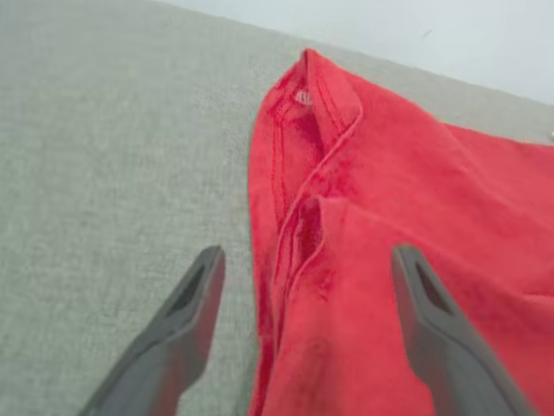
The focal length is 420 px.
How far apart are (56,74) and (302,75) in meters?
0.142

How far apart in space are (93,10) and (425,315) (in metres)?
0.350

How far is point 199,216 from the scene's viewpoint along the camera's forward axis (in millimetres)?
191

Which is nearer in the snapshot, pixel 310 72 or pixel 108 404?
pixel 108 404

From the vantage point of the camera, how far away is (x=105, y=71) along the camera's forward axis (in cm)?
26.1

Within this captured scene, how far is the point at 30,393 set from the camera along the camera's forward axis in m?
0.127

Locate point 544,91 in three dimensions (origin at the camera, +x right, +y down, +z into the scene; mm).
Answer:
(427, -186, 638)

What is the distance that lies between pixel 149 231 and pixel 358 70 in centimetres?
25.8

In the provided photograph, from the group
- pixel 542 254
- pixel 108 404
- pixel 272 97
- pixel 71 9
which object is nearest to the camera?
pixel 108 404

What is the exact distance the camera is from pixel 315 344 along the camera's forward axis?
0.460ft

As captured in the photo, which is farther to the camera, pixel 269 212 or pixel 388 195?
pixel 388 195

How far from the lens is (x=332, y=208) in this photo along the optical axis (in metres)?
0.168

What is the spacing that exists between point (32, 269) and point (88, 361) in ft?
0.142

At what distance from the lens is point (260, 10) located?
1.855 ft

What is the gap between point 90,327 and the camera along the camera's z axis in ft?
0.479

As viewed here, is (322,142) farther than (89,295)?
Yes

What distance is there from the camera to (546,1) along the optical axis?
56.0 centimetres

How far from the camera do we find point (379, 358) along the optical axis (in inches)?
5.68

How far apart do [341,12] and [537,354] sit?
52.0 centimetres

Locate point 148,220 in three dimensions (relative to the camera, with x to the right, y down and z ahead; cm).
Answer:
(-5.6, 0.6, 18.3)

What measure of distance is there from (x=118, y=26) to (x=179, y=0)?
0.271m

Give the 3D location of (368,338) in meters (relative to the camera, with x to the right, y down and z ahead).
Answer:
(0.034, 0.049, 0.148)

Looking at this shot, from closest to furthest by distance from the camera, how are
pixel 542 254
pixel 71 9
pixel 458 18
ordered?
1. pixel 542 254
2. pixel 71 9
3. pixel 458 18
